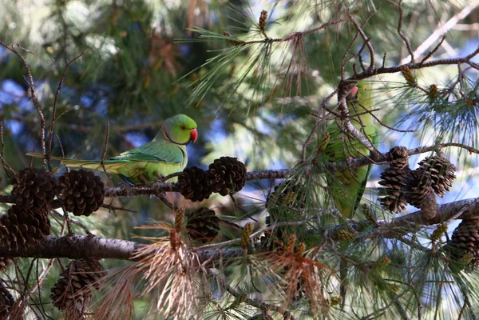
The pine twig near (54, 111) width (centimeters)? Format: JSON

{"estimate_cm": 0.4}

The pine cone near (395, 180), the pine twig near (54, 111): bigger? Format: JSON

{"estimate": "pine twig"}

